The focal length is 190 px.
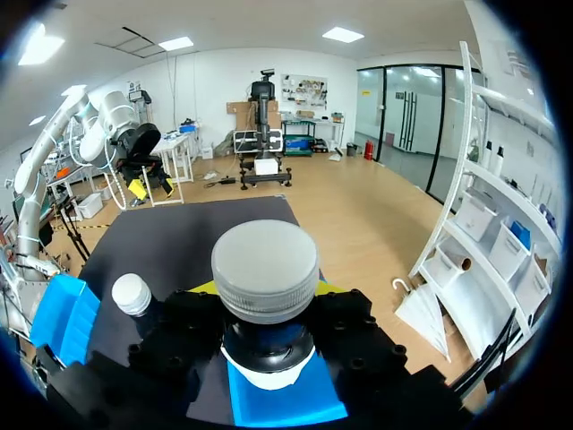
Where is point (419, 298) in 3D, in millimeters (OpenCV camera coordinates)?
(926, 575, 860)

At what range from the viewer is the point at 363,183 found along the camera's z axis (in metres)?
2.75

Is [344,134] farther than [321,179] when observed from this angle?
Yes

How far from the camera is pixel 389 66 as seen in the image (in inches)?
101.32

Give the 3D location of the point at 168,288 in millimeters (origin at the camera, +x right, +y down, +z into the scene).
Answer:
(-238, 174, 346)

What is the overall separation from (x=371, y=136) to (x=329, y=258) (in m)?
3.75

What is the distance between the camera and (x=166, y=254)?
43.0 centimetres

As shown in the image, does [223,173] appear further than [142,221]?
Yes

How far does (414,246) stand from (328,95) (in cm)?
392.3

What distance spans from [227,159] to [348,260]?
3.02m

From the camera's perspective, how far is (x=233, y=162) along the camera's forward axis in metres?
3.46

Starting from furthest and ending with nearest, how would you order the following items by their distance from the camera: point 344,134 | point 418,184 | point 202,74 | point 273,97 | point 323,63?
point 344,134
point 323,63
point 202,74
point 418,184
point 273,97

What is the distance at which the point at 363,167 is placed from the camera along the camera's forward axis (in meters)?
3.40

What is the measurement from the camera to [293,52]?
124.61 inches

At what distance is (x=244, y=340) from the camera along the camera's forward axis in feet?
0.26

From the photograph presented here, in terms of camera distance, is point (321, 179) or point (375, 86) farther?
point (375, 86)

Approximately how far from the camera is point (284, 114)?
391.0 cm

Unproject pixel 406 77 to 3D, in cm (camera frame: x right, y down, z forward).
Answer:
(252.4, -257.2, 233.1)

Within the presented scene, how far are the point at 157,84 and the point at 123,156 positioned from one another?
14.217 ft

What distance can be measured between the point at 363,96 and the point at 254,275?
16.869 feet

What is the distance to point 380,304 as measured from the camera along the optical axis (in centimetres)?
104.2

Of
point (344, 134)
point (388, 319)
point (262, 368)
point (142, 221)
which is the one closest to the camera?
point (262, 368)

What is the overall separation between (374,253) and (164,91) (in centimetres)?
471.3
